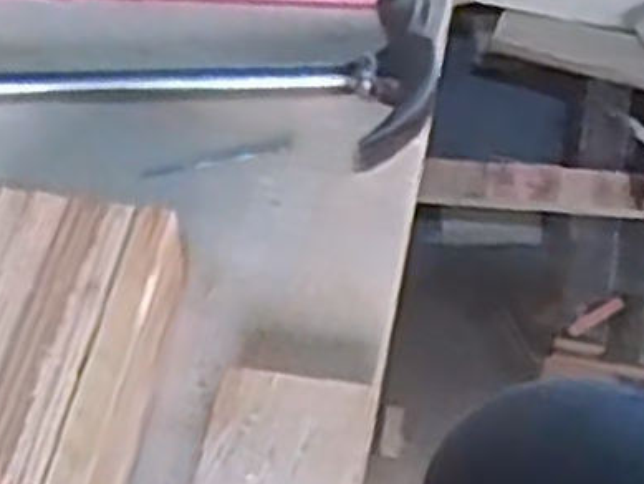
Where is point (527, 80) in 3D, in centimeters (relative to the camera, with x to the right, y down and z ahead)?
(23.9, -18.8, 141.7)

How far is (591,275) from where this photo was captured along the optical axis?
45.40 inches

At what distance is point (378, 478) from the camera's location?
1.16 meters

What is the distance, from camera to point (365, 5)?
0.60 m

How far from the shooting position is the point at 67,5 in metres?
0.62

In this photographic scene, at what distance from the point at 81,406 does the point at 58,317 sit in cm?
3.7

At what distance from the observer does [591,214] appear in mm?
1164

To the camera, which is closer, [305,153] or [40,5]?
[305,153]

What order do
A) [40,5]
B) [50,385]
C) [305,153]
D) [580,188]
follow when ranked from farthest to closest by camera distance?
[580,188] > [40,5] > [305,153] > [50,385]

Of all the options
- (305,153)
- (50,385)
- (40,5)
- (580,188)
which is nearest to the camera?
(50,385)

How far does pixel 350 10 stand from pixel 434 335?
679 millimetres

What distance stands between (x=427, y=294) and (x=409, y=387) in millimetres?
103

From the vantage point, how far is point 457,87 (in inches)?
56.64

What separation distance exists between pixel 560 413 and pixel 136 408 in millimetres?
245

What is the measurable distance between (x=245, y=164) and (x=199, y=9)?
4.09 inches

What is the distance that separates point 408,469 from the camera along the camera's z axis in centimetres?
116.3

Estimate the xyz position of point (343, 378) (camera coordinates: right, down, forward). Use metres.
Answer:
(0.008, 0.053, 0.482)

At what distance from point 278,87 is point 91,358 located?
188mm

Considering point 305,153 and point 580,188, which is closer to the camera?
point 305,153

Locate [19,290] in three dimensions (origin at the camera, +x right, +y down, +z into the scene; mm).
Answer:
(-109, 17, 448)

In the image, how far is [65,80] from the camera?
0.58m

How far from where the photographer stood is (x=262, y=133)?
22.19 inches
